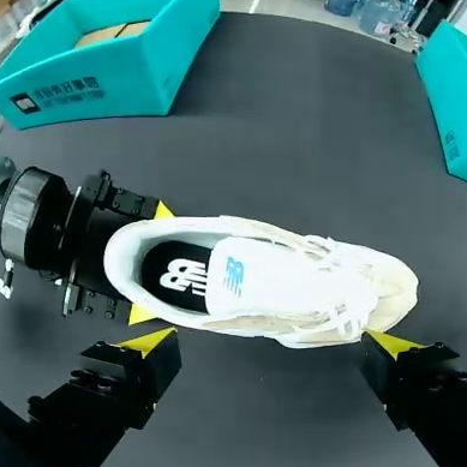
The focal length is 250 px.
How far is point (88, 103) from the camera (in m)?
0.246
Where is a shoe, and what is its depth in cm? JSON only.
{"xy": [226, 275], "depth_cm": 17.2}
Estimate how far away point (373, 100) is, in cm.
33.5
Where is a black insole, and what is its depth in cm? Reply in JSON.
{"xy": [173, 270], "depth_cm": 21.6}
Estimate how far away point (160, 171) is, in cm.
27.5
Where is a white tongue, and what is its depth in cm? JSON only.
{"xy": [252, 275], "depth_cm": 17.3}
